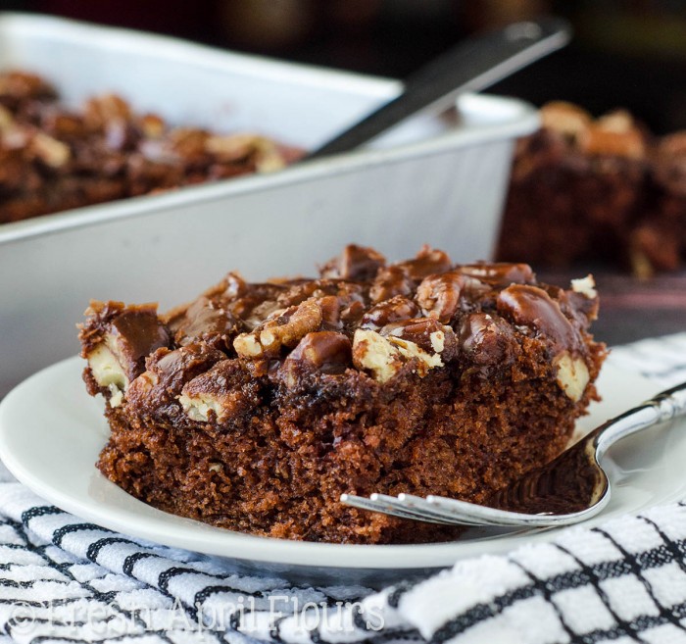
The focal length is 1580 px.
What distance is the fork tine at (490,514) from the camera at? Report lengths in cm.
26.1 cm.
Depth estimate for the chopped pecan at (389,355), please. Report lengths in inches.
10.5 in.
